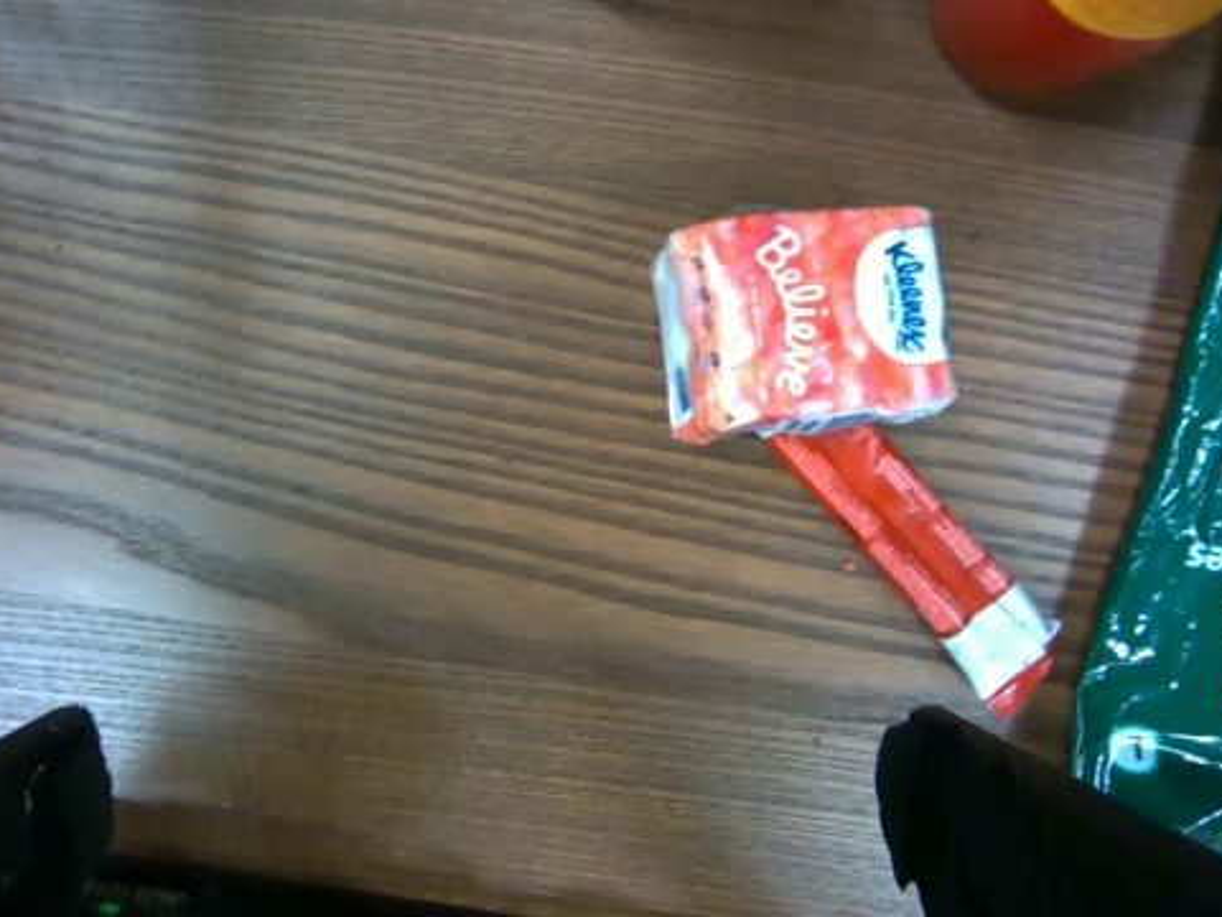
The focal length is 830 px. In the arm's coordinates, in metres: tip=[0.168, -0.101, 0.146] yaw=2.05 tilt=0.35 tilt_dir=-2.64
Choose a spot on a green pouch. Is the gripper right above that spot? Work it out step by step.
Green pouch: at (1200, 691)
Where the gripper would land: (510, 518)
Gap right in the image ~ 0.208 m
Gap up in the image ~ -0.049 m
Image right, in the arm's axes = (cos(yaw), sin(yaw)) = (cos(2.05), sin(2.05)) = (-0.461, 0.887)
Image up, in the arm's axes = (-sin(yaw), cos(yaw)) = (-0.887, -0.461)
Move = gap right * image right + gap up * image up = 0.208 * (-0.461, 0.887) + (-0.049) * (-0.887, -0.461) = (-0.052, 0.207) m
New position = tip + move = (0.168, -0.101) + (-0.052, 0.207) = (0.116, 0.106) m
Distance to move = sqrt((-0.052)**2 + 0.207**2) = 0.213 m
Lined up (within 0.02 m)? 0.213 >= 0.02, so no
